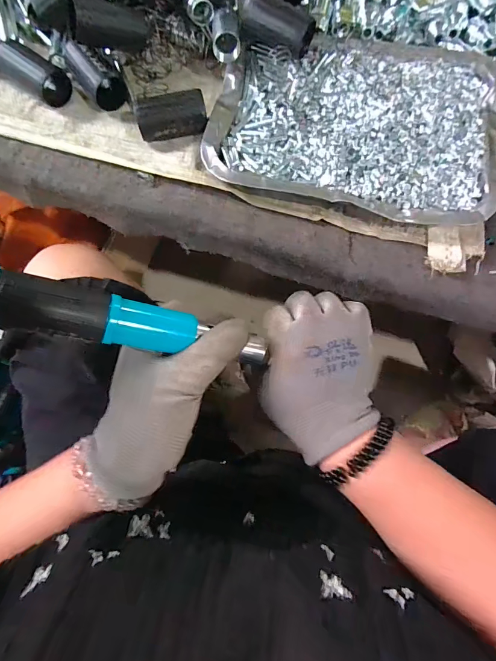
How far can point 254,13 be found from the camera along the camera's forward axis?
325 millimetres

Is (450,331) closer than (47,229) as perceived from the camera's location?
No

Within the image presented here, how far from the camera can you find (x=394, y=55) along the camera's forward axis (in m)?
0.345

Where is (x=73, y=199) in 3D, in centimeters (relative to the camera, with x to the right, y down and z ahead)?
(-16.3, -12.3, 34.1)

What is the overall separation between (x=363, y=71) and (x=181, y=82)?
0.175 m

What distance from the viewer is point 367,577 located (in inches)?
8.56

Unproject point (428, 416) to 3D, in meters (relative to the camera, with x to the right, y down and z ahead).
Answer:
(0.387, 0.183, 0.803)

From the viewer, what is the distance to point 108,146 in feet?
1.122

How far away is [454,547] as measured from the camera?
26.3 centimetres

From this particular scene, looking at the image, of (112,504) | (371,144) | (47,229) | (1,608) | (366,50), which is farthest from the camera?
(47,229)

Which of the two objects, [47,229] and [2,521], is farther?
[47,229]

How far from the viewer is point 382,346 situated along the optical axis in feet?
2.981

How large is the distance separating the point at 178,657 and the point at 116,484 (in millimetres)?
100

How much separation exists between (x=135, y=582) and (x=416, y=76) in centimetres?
43.7

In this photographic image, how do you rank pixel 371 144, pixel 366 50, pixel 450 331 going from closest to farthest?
pixel 371 144 < pixel 366 50 < pixel 450 331

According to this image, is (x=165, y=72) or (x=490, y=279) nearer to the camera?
(x=490, y=279)

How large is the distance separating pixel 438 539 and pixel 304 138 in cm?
33.7

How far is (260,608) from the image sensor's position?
0.626 ft

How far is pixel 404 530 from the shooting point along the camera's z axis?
0.272 metres

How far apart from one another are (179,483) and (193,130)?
12.54 inches

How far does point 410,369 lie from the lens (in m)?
0.883

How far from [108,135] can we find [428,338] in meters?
0.799

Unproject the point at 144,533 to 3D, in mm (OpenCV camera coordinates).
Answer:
(-69, 135, 251)
